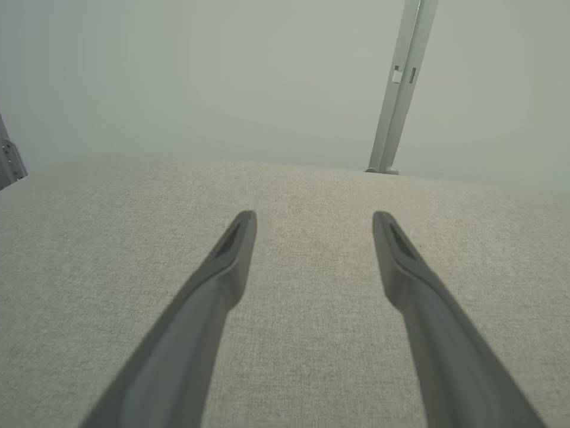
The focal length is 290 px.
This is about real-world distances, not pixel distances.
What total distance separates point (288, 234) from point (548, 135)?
2.822ft

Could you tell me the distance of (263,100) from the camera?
70.3cm

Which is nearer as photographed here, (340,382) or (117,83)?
(340,382)

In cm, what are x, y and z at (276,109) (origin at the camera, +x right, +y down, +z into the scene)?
(-2.0, -25.9, 71.4)

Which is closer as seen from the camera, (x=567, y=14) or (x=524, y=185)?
(x=567, y=14)

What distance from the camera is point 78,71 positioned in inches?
26.87

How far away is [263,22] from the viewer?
24.09 inches

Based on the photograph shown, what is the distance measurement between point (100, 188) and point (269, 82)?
46.4cm

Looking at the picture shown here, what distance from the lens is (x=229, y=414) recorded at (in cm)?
17.3

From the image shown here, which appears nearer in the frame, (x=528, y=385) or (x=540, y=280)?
(x=528, y=385)

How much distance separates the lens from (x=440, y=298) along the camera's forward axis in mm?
67

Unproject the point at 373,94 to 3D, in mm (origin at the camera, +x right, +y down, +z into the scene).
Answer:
(219, -294, 685)

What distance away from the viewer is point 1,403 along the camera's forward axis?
0.171m

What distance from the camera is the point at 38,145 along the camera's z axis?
793 millimetres

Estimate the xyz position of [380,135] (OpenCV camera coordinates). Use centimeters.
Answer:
(25.4, -20.8, 74.0)

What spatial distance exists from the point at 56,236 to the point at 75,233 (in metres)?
0.016

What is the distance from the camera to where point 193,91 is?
700 millimetres

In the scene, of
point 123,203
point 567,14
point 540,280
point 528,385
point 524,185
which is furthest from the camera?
point 524,185

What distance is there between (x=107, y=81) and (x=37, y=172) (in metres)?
0.381

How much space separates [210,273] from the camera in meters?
0.078

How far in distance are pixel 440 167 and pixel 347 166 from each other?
0.267 m

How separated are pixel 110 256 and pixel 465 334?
0.284m

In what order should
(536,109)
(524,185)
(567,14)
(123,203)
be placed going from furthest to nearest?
(524,185)
(536,109)
(567,14)
(123,203)
